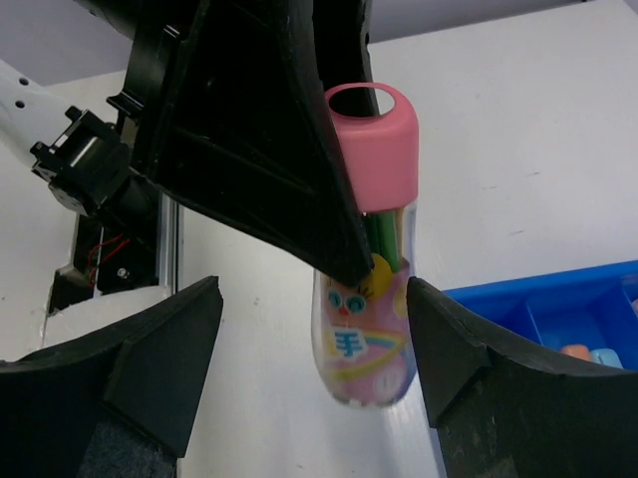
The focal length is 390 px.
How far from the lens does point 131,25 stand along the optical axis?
13.0 centimetres

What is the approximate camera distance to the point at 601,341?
0.361 m

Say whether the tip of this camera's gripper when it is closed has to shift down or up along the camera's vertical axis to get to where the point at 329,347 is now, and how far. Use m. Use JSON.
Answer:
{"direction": "down", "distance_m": 0.028}

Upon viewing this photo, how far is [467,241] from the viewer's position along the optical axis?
1.415 ft

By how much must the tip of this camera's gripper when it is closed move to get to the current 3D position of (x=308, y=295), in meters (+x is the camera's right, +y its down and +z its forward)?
(-0.015, 0.044, 0.272)

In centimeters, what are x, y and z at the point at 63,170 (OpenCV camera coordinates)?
(-24.1, -6.0, 35.3)

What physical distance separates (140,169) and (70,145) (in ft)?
0.978

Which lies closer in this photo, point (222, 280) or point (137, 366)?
point (137, 366)

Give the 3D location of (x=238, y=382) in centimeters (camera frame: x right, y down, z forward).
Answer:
(-8.8, 14.4, 38.3)

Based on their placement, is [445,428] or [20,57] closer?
[445,428]

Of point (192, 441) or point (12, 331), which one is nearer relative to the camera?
point (192, 441)

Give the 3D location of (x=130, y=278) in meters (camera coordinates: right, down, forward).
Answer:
(-0.224, 0.048, 0.442)

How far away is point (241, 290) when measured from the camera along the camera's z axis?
432mm

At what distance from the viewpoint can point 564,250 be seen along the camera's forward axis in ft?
1.358

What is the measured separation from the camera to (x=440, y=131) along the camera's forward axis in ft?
1.676

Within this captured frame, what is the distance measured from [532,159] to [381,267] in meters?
0.412

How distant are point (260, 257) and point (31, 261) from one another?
29.2cm

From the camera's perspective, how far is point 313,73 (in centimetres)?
11.3

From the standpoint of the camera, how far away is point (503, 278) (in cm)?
40.7

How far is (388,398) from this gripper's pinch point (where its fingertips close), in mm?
60

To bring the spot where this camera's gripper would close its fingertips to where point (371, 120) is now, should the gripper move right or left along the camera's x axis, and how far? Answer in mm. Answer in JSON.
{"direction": "right", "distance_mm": 21}

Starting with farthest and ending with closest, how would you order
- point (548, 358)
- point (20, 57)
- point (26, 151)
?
1. point (20, 57)
2. point (26, 151)
3. point (548, 358)

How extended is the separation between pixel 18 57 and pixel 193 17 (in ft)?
2.227

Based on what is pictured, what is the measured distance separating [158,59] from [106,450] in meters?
0.098

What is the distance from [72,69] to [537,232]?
71.5 cm

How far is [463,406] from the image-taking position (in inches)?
3.37

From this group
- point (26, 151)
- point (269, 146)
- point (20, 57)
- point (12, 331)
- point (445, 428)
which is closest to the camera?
point (445, 428)
